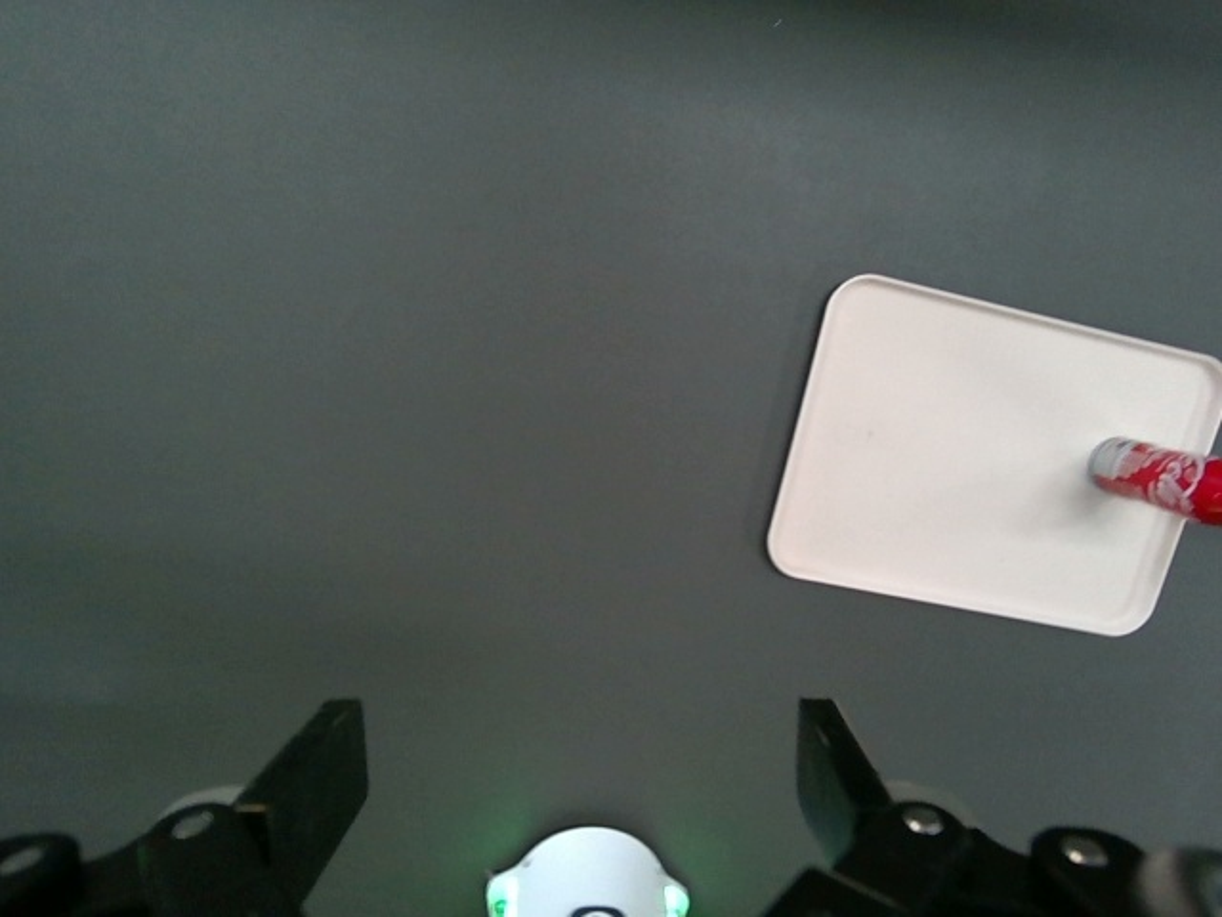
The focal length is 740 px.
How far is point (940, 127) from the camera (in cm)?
58.5
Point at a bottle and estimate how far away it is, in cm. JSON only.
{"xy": [1180, 482], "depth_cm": 55.0}
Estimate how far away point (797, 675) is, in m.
0.66
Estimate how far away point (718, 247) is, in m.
0.59
